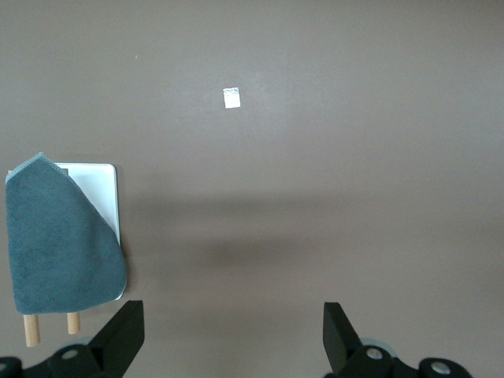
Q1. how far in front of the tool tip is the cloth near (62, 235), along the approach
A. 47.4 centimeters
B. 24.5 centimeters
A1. B

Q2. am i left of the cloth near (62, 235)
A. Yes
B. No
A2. B

